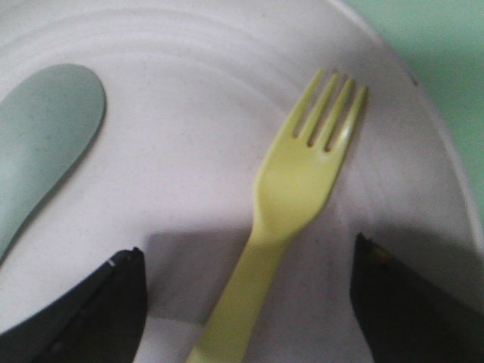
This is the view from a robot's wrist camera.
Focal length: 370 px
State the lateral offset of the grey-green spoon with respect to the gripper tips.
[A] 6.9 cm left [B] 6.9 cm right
[A]
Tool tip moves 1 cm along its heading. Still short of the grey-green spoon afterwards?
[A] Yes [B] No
[A]
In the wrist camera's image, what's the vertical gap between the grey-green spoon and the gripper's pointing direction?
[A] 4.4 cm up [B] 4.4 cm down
[A]
